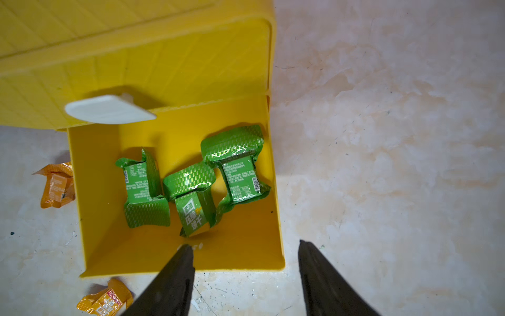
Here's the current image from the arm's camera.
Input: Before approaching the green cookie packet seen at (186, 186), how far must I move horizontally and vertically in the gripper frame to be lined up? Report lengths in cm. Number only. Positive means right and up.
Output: (-6.7, -2.9)
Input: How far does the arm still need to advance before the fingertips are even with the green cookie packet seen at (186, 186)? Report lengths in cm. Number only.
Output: 9.5
